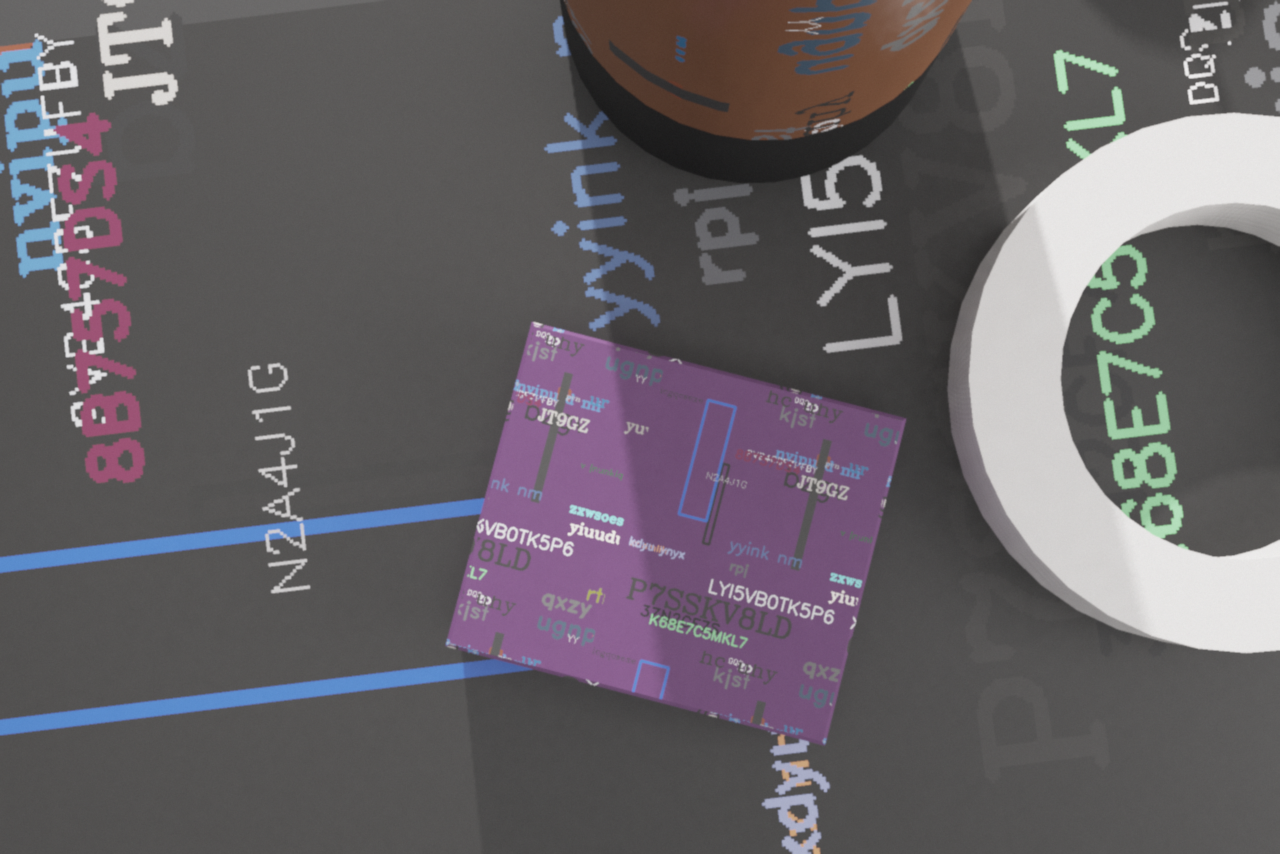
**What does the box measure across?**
roughly 8.1 centimeters

